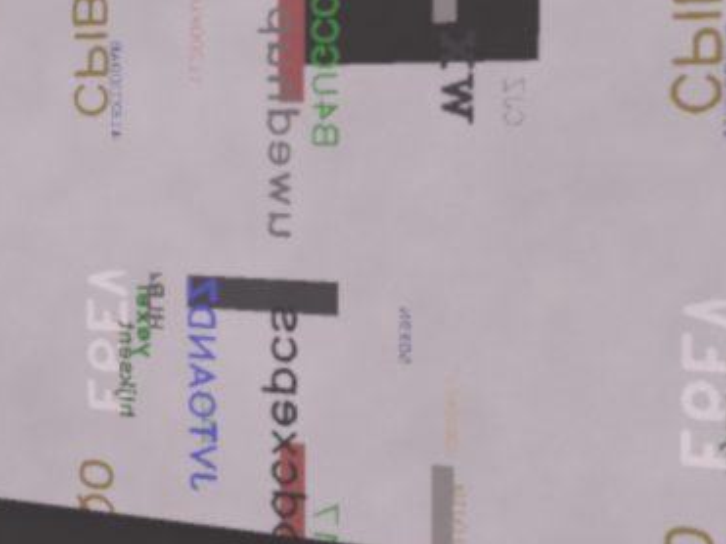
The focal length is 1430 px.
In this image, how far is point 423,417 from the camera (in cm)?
25.0

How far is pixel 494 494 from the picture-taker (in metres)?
0.245

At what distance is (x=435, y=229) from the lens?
0.808 feet

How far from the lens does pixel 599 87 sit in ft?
0.756

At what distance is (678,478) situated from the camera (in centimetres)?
23.0

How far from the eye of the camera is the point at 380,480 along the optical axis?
0.837ft

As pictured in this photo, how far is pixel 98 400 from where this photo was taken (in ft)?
0.927
